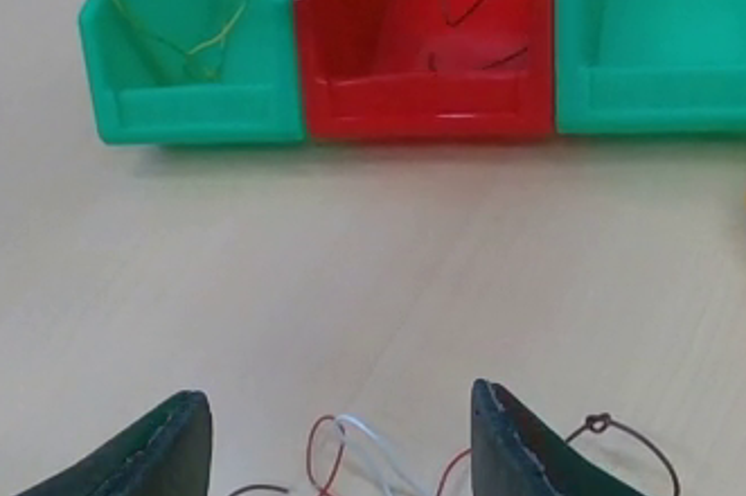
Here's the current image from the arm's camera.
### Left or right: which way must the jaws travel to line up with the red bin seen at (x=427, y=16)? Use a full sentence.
In this image, the red bin seen at (x=427, y=16) sits on the gripper's right.

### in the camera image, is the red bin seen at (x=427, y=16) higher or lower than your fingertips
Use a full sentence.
In the camera image, the red bin seen at (x=427, y=16) appears higher than the fingertips.

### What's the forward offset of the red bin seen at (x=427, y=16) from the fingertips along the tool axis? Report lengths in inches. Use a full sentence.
To be level with the red bin seen at (x=427, y=16), the gripper must still advance 13.8 inches.

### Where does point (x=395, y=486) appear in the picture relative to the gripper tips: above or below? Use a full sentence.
Point (x=395, y=486) appears below the gripper tips in the picture.

